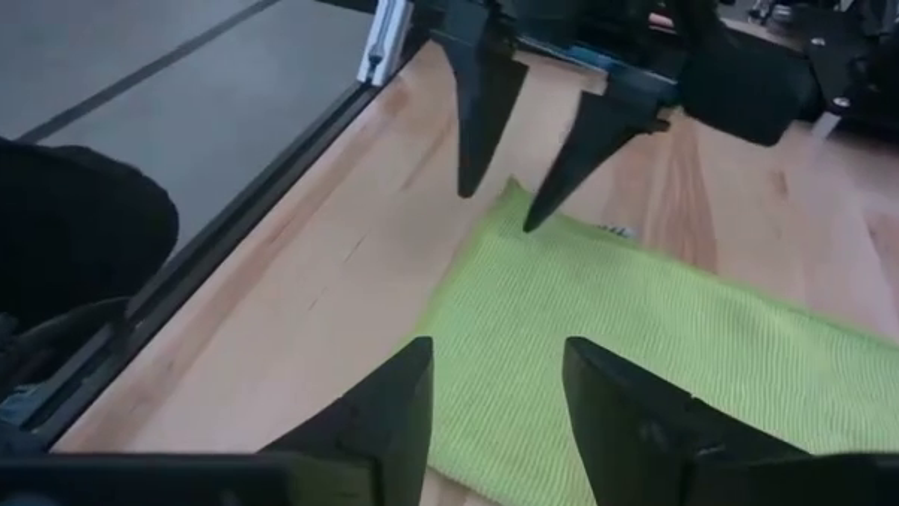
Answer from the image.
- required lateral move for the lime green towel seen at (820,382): right
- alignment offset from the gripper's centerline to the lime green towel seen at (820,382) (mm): right: 153 / down: 67
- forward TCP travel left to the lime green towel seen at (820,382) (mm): 89
